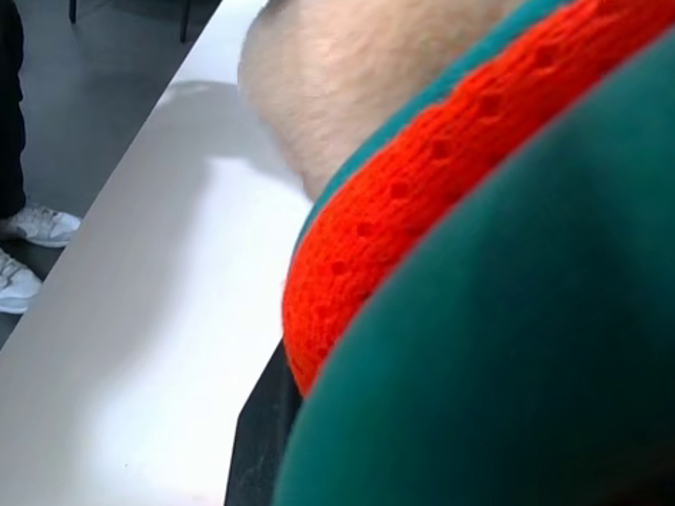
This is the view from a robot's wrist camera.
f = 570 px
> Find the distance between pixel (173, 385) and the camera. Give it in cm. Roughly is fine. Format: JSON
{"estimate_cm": 25}
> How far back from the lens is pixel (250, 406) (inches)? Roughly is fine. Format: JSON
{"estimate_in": 3}
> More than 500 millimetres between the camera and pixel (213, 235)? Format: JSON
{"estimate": false}
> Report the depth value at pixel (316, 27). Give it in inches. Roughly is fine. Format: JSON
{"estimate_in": 3}
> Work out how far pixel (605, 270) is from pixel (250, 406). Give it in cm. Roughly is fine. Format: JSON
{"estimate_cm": 4}
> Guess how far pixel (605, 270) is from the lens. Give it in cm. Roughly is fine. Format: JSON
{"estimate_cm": 6}
